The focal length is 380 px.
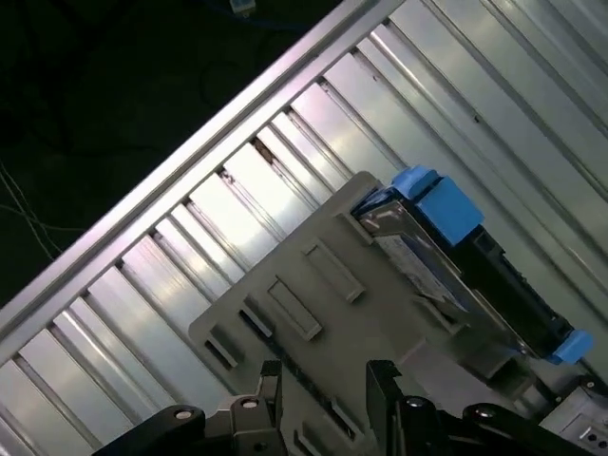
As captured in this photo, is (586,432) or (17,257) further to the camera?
(17,257)

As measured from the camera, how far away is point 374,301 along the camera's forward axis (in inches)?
12.50

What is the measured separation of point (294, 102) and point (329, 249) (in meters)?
0.133

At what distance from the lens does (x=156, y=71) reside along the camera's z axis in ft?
3.792

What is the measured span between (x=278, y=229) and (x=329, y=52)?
6.40 inches

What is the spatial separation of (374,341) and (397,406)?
0.702 ft

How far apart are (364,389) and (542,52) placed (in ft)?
1.103

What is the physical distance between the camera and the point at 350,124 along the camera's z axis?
331mm

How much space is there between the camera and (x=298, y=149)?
1.084 ft

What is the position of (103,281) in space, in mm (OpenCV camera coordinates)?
(-172, 43, 325)

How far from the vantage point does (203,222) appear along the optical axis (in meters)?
0.329

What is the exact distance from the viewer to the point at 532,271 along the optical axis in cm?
32.9

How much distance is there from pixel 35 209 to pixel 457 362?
1285 mm

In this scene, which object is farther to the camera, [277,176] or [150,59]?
[150,59]

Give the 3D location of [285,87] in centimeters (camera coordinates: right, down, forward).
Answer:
(-1.4, -12.7, 33.1)

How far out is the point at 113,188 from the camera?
1.152 metres

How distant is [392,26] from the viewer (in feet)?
1.102

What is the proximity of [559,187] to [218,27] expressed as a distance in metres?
1.130

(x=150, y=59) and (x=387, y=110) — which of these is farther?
(x=150, y=59)

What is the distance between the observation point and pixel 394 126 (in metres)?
0.332

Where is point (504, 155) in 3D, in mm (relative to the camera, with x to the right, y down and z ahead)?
(180, -68, 332)
